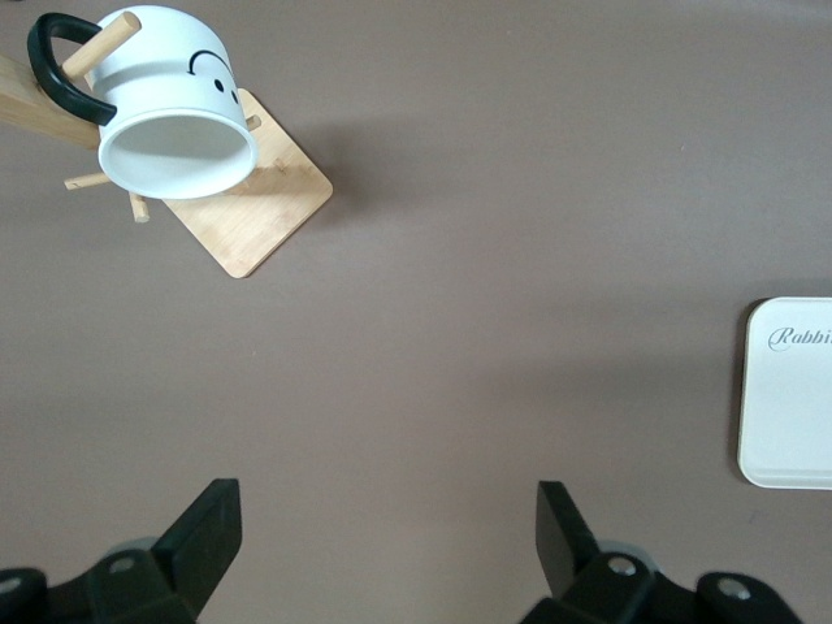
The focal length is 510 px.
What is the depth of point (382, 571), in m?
0.63
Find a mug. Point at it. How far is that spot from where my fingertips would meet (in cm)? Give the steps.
Where the fingertips would meet: at (388, 508), depth ≈ 16.4 cm
Mug: at (177, 142), depth ≈ 34.7 cm
Forward = object depth - fingertip depth = 34.7 - 16.4 = 18.3 cm
Right of the fingertips ≈ -15.8 cm
Down from the fingertips ≈ -18.4 cm
Distance = √(forward² + right² + down²) = √(18.3² + (-15.8)² + (-18.4)²) = 30.4 cm
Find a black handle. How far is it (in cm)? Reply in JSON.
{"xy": [53, 25], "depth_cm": 28.7}
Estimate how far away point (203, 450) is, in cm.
62.3
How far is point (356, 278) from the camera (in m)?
0.59
